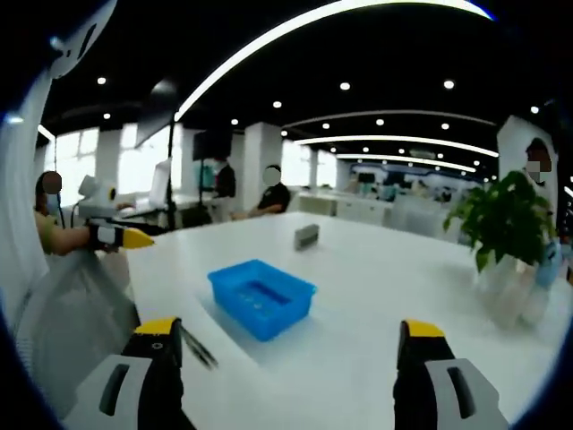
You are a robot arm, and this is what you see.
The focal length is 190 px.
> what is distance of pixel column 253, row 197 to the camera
4.052 meters
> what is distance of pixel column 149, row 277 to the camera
0.370 meters
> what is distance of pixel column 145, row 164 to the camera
2.982 meters
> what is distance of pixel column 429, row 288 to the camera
0.366 meters
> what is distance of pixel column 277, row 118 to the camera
3.936 meters
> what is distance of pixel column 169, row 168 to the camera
0.772 meters
